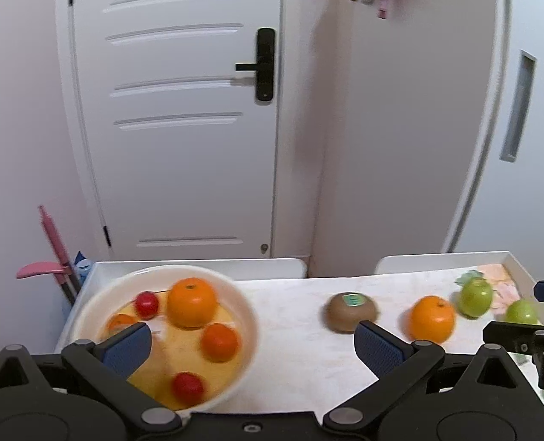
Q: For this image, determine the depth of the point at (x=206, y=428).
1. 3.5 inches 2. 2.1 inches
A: 2. 2.1 inches
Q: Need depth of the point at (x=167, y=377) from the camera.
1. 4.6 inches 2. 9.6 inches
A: 2. 9.6 inches
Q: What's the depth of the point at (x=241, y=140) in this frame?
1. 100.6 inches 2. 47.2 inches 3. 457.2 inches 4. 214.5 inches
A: 2. 47.2 inches
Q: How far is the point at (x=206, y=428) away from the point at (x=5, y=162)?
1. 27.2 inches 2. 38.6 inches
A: 2. 38.6 inches
